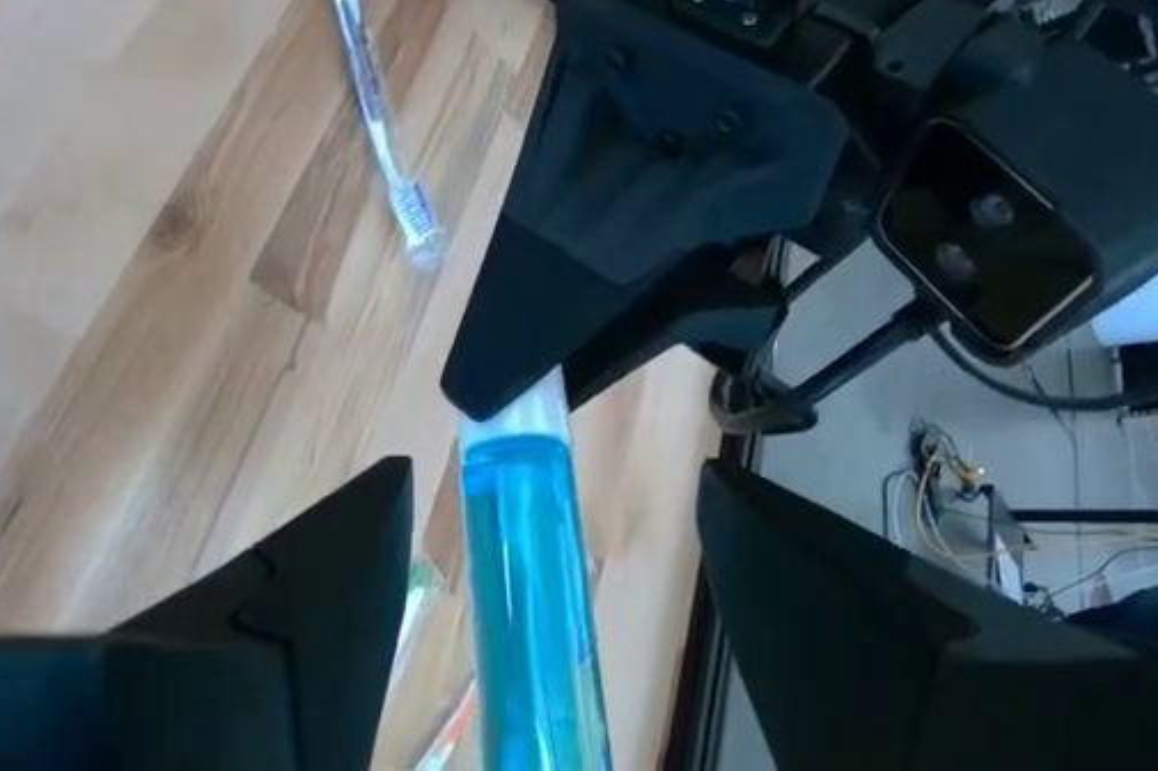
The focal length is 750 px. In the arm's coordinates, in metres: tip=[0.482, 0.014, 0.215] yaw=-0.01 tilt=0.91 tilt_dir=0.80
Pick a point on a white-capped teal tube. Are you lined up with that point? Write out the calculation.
White-capped teal tube: pixel (544, 733)
Going straight down, the gripper lands at: (105, 521)
Gap right in the picture: about 0.008 m
Gap up in the picture: about -0.037 m
Picture right, in the arm's axes = (cos(yaw), sin(yaw)) = (cos(-0.01), sin(-0.01)) = (1.000, -0.010)
Picture up, in the arm's axes = (-sin(yaw), cos(yaw)) = (0.010, 1.000)
Move = gap right * picture right + gap up * picture up = 0.008 * (1.000, -0.010) + (-0.037) * (0.010, 1.000) = (0.008, -0.037) m
Target = tip + move = (0.482, 0.014) + (0.008, -0.037) = (0.490, -0.023) m
Distance to move = sqrt(0.008^2 + (-0.037)^2) = 0.038 m
Lined up (within 0.02 m)? 0.038 >= 0.02, so no
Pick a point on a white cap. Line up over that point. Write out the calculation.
White cap: pixel (535, 416)
Going straight down, the gripper lands at: (105, 521)
Gap right in the picture: about 0.018 m
Gap up in the picture: about 0.015 m
Picture right, in the arm's axes = (cos(yaw), sin(yaw)) = (cos(-0.01), sin(-0.01)) = (1.000, -0.010)
Picture up, in the arm's axes = (-sin(yaw), cos(yaw)) = (0.010, 1.000)
Move = gap right * picture right + gap up * picture up = 0.018 * (1.000, -0.010) + 0.015 * (0.010, 1.000) = (0.018, 0.015) m
Target = tip + move = (0.482, 0.014) + (0.018, 0.015) = (0.500, 0.029) m
Distance to move = sqrt(0.018^2 + 0.015^2) = 0.023 m
Lined up before the move (within 0.02 m)? 0.023 >= 0.02, so no
